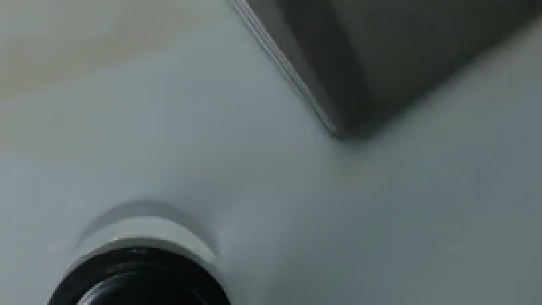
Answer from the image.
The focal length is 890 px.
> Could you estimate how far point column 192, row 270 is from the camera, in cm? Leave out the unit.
26.3
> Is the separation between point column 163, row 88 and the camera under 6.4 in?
no
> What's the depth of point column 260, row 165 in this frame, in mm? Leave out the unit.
400
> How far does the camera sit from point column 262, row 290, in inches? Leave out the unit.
15.9
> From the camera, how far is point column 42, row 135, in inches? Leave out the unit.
15.2
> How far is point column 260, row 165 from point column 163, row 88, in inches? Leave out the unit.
2.2
